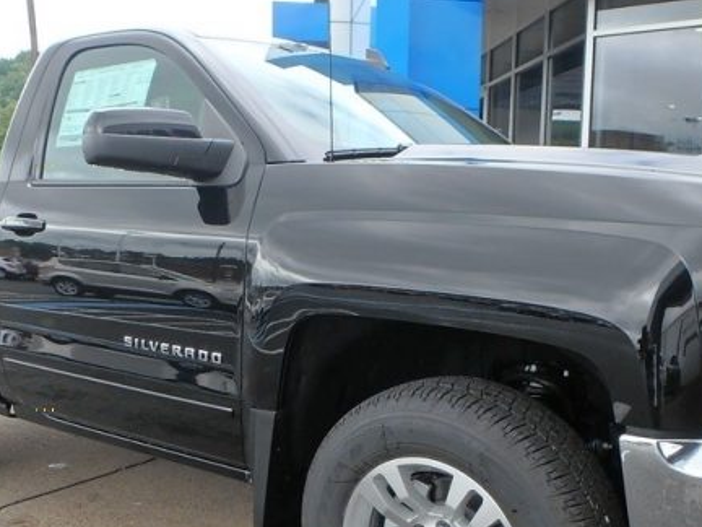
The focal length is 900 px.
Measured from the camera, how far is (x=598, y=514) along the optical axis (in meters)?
2.10

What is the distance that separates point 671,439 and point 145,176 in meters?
2.00

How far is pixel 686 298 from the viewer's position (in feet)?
6.41

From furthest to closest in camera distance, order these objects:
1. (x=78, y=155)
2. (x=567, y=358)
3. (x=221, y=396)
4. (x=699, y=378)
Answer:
1. (x=78, y=155)
2. (x=221, y=396)
3. (x=567, y=358)
4. (x=699, y=378)

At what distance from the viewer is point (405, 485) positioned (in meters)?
2.37

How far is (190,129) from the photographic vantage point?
2.77 meters

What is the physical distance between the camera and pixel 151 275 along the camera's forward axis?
9.62ft

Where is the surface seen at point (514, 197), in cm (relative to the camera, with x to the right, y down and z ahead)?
(41, -16, 225)

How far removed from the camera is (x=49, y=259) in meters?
3.27

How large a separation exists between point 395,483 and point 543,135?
32.4ft

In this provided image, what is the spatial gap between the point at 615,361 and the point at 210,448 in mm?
1434

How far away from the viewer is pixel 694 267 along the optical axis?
77.2 inches

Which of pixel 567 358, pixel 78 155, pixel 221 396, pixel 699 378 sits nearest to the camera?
pixel 699 378

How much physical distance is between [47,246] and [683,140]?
25.5 ft

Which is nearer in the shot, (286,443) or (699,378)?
(699,378)

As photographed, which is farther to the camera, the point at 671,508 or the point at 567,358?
the point at 567,358

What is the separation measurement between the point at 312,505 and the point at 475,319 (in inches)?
29.3

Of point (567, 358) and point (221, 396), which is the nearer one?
point (567, 358)

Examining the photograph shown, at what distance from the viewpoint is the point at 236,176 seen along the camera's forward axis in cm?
278

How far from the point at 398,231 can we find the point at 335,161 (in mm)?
404

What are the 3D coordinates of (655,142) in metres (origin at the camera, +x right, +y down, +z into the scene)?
(3.26, -1.29, 9.75)

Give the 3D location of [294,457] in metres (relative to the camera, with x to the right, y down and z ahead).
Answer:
(-0.17, 0.60, 2.74)

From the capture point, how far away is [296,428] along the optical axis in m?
2.71
